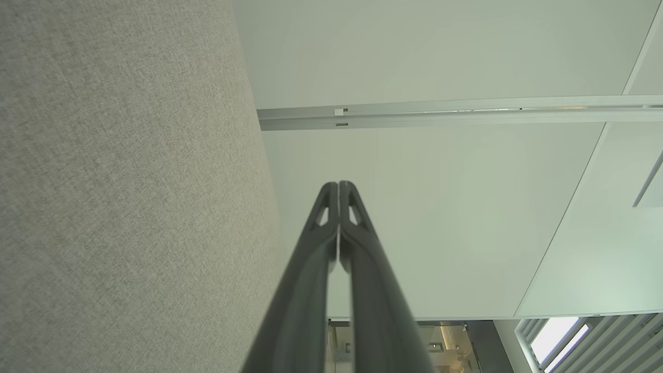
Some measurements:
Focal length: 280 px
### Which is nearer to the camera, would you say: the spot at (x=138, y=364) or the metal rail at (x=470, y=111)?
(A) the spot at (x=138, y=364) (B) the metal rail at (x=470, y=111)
A

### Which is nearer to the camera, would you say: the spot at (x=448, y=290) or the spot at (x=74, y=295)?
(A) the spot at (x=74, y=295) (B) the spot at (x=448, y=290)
A

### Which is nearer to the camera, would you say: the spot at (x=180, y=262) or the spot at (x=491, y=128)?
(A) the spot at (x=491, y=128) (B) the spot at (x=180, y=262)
B

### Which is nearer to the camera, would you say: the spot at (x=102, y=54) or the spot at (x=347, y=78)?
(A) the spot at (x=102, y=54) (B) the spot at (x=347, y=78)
A

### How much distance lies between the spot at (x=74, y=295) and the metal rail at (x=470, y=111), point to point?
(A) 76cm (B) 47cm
A

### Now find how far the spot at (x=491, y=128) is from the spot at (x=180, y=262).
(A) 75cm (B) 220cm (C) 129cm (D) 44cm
A

